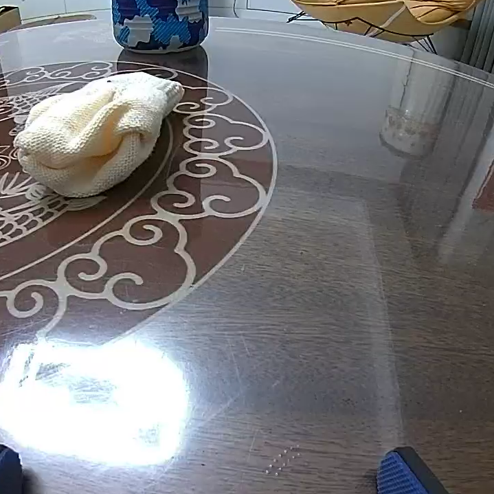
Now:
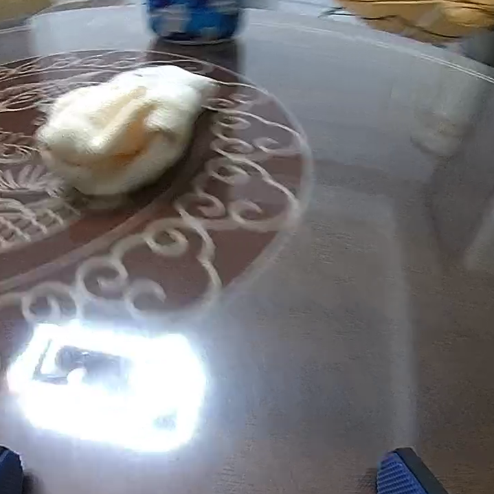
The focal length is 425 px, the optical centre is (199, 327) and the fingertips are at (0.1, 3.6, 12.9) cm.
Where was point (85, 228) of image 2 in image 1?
[64, 227]
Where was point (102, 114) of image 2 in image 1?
[77, 118]
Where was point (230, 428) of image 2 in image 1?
[217, 418]
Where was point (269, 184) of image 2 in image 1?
[239, 178]
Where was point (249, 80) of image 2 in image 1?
[214, 84]
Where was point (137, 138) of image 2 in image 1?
[111, 139]
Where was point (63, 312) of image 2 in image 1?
[47, 306]
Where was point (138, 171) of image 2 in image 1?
[112, 171]
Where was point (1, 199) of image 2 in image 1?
out of view
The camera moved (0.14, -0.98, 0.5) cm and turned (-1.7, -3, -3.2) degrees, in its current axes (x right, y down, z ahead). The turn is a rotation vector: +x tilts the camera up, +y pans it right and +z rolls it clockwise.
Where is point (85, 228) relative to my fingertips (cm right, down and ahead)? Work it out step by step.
In image 1: (64, 227)
Lens distortion: small
Corrected for the turn = (64, 227) rotated by (1.7, 3, 3.2) degrees = (93, 208)
Shift in y = 208 - 228 = -20 px
Pixels from centre = 208 - 327 = -119 px
Depth = (focal length * move down - pixels from centre * move ahead) / shift = (425 * (-0.98) - (-119) * 0.5) / (-20) = (-416.5 - (-59.5)) / (-20) = -357 / (-20) = 17.9 cm
Right of the camera: about -5.0 cm
Down from the camera: about -4.3 cm
From the fingertips = (right, down, depth) - fingertips = (-5.0, -4.3, 17.9) - (0.1, 3.6, 12.9) = (-5.1, -7.9, 5.0) cm
Would the fingertips close on that exact spot? no
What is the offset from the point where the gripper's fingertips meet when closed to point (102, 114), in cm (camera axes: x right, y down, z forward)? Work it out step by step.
In image 1: (77, 118)
Lens distortion: too large to triangulate
Estimated depth: about 17.2 cm
Right of the camera: about -4.4 cm
Down from the camera: about -9.7 cm
From the fingertips = (right, down, depth) - fingertips = (-4.4, -9.7, 17.2) - (0.1, 3.6, 12.9) = (-4.5, -13.3, 4.3) cm
Would the fingertips close on that exact spot? no
